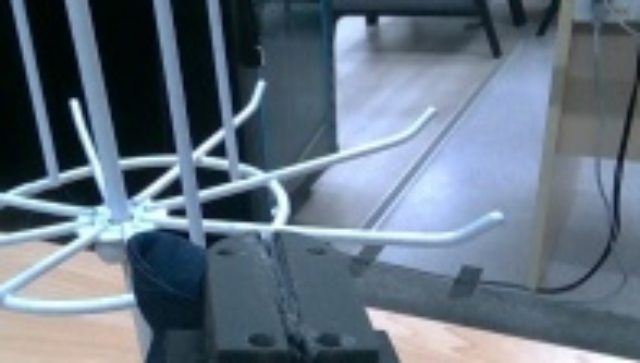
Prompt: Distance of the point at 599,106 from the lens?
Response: ~4.7 feet

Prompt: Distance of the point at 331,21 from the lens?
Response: ~6.7 feet

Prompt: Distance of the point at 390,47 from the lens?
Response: ~11.3 feet

